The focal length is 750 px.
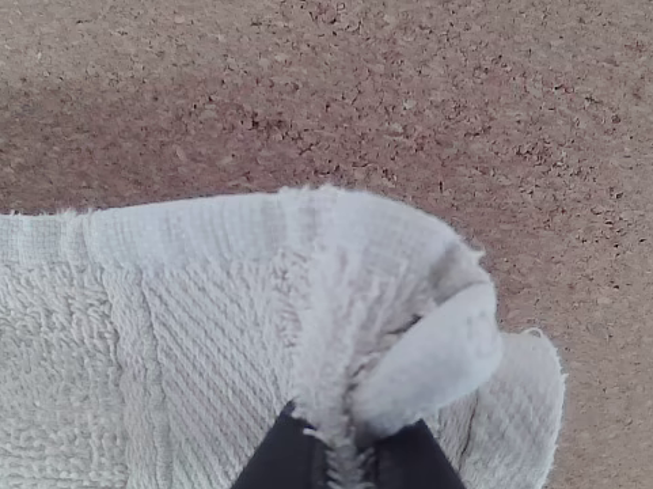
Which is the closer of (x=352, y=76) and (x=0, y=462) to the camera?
(x=0, y=462)

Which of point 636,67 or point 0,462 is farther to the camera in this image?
point 636,67

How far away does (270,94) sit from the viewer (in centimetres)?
13.3

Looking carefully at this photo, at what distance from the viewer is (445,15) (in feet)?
0.442

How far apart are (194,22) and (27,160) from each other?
0.041 meters

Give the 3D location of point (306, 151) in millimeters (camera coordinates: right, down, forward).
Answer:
(-4, -17, 133)

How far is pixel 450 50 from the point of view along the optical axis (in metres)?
0.134

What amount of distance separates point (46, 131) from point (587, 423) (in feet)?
0.392

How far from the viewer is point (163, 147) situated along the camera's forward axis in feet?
0.433

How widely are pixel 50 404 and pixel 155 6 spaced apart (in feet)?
0.246

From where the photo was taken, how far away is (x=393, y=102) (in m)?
0.134

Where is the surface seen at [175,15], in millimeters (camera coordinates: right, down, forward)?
(-29, -43, 131)

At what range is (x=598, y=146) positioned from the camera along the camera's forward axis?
5.36 inches

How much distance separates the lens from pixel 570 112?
0.136 meters

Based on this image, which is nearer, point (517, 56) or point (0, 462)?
point (0, 462)

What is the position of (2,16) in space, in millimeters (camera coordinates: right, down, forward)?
(-66, -46, 130)

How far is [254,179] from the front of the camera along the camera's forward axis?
133mm

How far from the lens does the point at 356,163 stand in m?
0.134

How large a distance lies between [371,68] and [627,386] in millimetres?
80

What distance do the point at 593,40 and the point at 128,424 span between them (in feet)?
0.364
